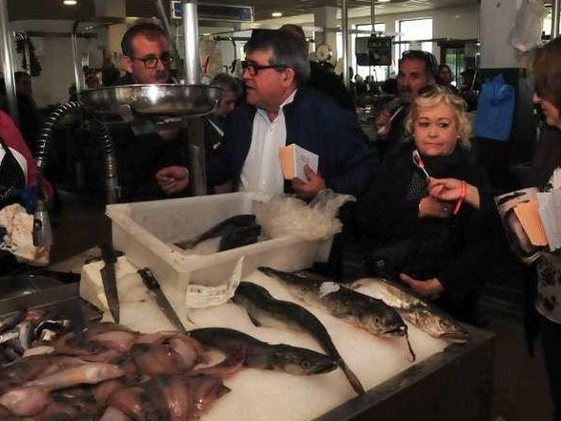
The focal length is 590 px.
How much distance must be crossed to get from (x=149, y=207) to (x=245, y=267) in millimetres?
509

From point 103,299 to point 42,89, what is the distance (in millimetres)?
15855

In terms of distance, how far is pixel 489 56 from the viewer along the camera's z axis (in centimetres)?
493

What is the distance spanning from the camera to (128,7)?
45.7 feet

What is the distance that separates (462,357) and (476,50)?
43.0 feet

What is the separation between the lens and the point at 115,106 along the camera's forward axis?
1.50 meters

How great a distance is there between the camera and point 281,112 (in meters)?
2.56

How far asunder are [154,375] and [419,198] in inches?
54.2

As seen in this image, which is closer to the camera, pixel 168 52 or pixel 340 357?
pixel 340 357

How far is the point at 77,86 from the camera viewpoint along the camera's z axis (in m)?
8.80

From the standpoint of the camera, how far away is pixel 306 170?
2.16 meters

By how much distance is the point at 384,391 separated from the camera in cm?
124

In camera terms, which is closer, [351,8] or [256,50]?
[256,50]

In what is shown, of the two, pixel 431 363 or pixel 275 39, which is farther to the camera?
pixel 275 39

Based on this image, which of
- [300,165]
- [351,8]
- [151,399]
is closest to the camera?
[151,399]

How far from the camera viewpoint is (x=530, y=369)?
11.0 ft

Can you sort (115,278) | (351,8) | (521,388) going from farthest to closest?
(351,8)
(521,388)
(115,278)

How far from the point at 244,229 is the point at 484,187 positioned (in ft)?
3.15

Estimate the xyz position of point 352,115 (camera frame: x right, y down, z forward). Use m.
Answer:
(0.32, -0.42, 2.61)

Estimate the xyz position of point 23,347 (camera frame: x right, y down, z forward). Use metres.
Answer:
(-0.63, 0.34, 1.48)

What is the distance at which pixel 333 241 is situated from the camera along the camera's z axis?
2291mm

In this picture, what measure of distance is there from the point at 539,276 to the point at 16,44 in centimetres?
774

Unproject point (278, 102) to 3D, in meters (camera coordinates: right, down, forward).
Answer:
(-0.01, -0.46, 2.52)
